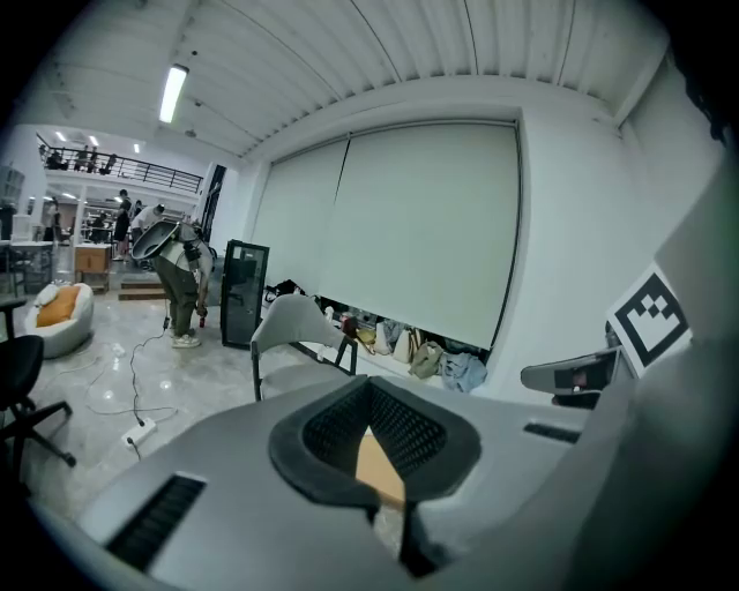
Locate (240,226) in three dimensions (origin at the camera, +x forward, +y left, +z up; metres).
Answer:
(2.497, 2.165, 1.118)

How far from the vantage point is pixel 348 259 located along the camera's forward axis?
5.535 feet

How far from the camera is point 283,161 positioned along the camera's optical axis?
7.558ft

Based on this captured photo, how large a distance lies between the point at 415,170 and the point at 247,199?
108.05 inches

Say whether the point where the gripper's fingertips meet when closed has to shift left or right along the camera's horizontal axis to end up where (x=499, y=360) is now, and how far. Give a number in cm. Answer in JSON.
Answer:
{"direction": "right", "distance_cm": 83.5}

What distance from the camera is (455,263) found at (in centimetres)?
123.9

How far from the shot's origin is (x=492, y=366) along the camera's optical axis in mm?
1006

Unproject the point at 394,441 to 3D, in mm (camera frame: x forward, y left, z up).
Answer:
(77, -14, -80)

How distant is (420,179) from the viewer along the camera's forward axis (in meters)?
1.342

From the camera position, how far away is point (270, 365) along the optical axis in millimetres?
1412

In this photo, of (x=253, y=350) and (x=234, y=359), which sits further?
(x=234, y=359)

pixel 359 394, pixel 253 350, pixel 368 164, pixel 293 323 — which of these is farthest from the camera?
pixel 368 164

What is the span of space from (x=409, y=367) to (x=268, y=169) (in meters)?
3.640

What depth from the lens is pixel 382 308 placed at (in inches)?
59.81

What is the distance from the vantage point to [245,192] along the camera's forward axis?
2506mm

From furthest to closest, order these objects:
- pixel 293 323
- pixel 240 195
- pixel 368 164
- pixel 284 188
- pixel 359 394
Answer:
pixel 240 195 > pixel 284 188 > pixel 368 164 > pixel 293 323 > pixel 359 394

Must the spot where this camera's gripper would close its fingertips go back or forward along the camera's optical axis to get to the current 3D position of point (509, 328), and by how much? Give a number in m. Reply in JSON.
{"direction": "forward", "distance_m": 0.799}

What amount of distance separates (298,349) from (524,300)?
2.037 m

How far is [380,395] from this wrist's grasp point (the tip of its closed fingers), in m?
0.020

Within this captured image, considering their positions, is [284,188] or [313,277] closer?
[313,277]

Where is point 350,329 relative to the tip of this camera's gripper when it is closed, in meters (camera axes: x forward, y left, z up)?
(1.333, 0.155, -0.260)

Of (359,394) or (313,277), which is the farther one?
(313,277)

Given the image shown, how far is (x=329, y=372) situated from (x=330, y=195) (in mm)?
1796

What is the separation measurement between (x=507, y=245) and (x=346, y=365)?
1617 mm

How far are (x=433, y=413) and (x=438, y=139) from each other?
1989mm

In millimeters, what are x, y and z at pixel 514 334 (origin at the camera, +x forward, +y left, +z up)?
(892, -914, -262)

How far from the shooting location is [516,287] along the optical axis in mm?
955
